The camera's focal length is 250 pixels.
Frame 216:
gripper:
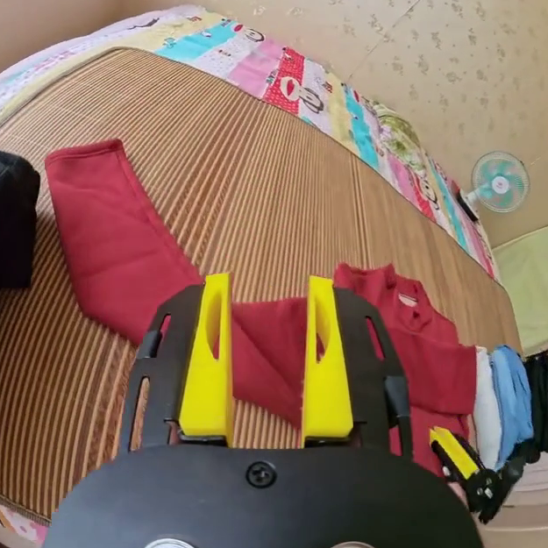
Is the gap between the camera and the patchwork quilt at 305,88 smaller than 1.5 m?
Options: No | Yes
Yes
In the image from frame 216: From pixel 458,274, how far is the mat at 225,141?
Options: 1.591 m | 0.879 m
0.879 m
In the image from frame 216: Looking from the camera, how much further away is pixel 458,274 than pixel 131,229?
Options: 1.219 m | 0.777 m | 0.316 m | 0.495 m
0.495 m
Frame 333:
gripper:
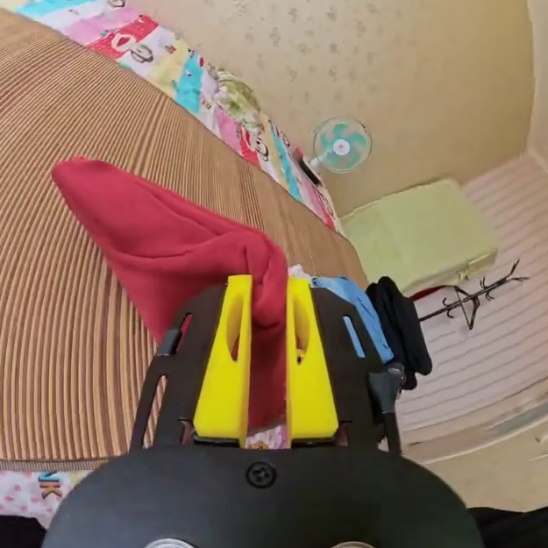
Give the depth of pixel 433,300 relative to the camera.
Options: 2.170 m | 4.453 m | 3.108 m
2.170 m
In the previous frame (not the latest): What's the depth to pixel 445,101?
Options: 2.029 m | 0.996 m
0.996 m
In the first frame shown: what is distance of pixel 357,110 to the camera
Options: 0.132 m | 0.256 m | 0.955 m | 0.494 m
0.955 m
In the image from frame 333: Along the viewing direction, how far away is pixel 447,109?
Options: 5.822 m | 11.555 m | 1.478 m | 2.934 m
1.478 m
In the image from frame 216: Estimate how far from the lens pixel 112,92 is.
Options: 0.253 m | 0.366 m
0.366 m
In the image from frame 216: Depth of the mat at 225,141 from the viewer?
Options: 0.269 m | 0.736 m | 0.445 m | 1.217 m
0.445 m
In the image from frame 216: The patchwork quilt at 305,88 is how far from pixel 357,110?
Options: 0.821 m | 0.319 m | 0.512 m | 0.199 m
0.319 m
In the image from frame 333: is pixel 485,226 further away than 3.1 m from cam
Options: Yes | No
No
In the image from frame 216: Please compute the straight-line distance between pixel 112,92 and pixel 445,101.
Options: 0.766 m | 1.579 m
1.579 m
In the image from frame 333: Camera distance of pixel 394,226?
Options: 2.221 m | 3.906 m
2.221 m
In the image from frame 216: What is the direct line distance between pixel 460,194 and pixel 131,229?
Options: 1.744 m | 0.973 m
1.744 m
